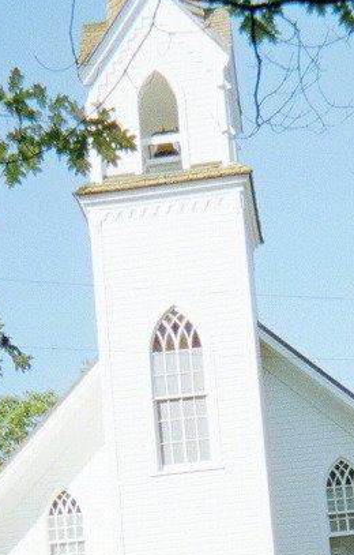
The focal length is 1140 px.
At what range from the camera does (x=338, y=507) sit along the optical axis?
21.4m

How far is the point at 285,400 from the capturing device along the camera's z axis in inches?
870

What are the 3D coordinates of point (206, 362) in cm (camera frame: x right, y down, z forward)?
(52, 150, 2012)

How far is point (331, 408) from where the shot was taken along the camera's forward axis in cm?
2186

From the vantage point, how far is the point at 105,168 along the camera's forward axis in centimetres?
2168

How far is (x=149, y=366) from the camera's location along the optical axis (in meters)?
20.3

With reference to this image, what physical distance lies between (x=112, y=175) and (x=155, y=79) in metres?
2.13

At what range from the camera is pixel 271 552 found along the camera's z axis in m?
18.8

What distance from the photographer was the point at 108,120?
923 cm

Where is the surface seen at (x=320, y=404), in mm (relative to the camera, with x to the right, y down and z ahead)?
(2798, 2460, 21964)

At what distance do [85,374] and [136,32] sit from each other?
21.3ft

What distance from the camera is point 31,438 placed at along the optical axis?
2146 centimetres

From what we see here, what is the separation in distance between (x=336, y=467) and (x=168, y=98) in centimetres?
789

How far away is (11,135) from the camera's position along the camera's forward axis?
9.10m

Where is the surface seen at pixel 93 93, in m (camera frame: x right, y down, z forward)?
(-1.59, -3.46, 22.13)
